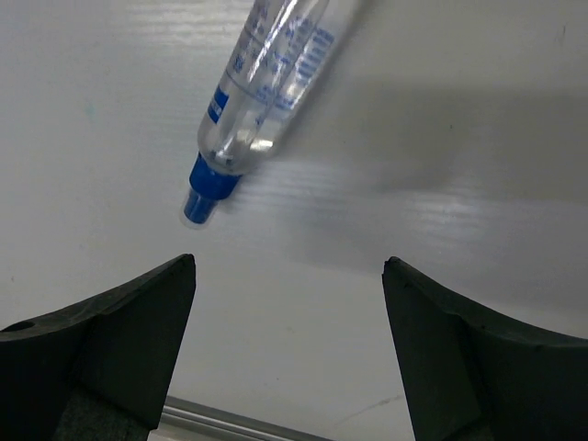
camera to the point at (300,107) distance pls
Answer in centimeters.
16.5 cm

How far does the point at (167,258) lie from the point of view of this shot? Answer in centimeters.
23.7 cm

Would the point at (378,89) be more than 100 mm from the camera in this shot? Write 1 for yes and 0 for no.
1

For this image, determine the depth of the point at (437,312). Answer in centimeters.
8.9 cm

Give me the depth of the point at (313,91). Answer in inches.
6.3 in

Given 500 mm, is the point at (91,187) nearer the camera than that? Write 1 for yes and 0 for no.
1

